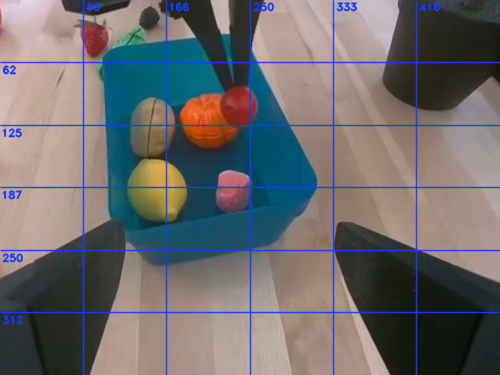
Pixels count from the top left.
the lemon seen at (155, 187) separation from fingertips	13.7 cm
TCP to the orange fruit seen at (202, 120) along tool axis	19.0 cm
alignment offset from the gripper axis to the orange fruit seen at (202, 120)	left: 0.9 cm, up: 0.7 cm
